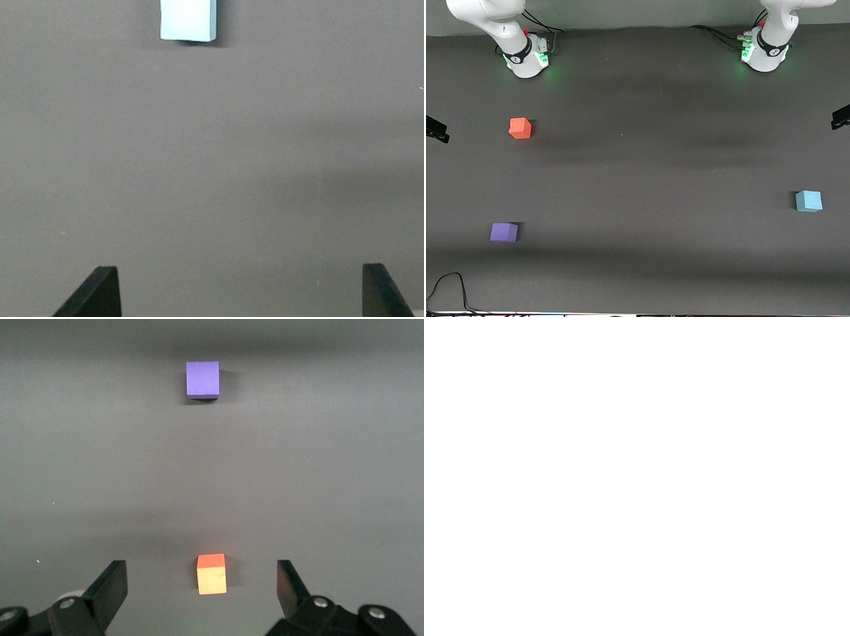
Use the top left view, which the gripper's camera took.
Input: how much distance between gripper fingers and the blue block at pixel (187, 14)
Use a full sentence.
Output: The blue block at pixel (187, 14) is located 380 mm from the end effector's fingertips.
